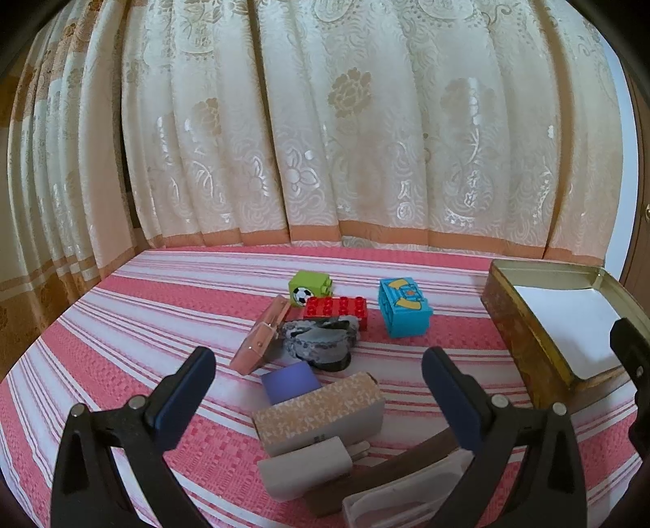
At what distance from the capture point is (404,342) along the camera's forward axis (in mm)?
224

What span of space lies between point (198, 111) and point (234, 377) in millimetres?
445

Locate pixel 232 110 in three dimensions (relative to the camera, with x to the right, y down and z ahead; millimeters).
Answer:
(-137, -270, 317)

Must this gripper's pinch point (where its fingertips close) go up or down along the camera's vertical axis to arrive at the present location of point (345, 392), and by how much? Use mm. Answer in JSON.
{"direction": "down", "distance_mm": 34}

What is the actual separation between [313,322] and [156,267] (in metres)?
0.386

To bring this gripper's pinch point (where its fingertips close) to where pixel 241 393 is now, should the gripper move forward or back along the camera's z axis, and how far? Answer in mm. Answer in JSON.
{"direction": "forward", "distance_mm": 52}

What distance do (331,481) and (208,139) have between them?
1.631 ft

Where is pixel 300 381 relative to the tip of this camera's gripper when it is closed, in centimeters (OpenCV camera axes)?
(-1.2, 4.2, 4.0)

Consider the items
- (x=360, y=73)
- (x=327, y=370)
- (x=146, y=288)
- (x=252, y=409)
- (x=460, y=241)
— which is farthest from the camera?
(x=460, y=241)

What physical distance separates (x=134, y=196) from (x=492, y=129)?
2.410 ft

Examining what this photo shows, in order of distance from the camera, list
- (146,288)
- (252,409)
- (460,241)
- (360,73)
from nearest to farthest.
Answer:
(252,409)
(360,73)
(146,288)
(460,241)

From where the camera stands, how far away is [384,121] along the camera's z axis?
303mm

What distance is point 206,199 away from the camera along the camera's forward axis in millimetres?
432

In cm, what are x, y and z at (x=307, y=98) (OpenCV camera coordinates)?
(-1.5, -26.8, 30.2)

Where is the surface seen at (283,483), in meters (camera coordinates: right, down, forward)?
(-0.017, 0.103, 0.092)

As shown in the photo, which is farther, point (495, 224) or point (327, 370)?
point (495, 224)

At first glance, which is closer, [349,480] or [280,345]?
[349,480]

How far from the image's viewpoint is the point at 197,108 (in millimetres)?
338

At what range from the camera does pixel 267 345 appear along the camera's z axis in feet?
0.618

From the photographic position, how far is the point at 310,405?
0.426 feet

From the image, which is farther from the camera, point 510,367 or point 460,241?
point 460,241

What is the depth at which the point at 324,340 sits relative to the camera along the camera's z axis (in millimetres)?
190

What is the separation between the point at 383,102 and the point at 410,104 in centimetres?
3.9

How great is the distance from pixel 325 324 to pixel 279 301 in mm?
54

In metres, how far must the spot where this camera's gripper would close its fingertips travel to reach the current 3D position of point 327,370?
0.083

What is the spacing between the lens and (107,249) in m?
0.401

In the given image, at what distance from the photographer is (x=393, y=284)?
0.845 feet
